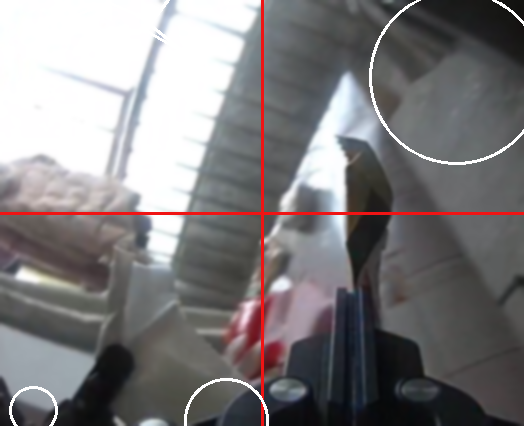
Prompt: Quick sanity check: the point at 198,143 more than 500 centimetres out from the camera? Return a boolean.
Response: false

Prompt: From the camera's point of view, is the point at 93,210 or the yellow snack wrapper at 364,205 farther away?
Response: the point at 93,210

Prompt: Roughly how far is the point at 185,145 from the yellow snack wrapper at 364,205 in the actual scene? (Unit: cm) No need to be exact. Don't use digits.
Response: two hundred twenty-four centimetres

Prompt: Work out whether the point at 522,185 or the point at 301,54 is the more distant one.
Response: the point at 301,54

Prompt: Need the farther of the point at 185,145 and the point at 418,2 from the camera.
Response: the point at 185,145

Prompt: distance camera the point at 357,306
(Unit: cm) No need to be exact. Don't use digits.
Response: eleven centimetres

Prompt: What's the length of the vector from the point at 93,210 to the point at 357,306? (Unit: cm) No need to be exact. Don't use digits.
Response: one hundred ninety-seven centimetres

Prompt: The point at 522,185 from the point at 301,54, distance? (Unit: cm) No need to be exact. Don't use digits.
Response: one hundred fifty-four centimetres

